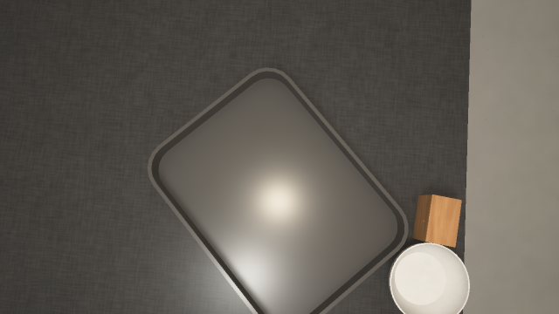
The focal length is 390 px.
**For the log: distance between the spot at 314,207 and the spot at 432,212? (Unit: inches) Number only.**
8.1

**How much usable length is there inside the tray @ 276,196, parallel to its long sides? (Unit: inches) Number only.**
15.6

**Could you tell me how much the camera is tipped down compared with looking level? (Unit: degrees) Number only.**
83

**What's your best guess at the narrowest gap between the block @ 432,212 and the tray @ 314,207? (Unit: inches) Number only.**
1.0

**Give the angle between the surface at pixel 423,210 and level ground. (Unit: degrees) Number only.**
90

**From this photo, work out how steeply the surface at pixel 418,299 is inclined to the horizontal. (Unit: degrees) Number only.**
1

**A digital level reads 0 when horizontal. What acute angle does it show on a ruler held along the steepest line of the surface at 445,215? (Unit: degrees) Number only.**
0

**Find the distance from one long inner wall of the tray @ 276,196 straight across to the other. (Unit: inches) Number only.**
11.8

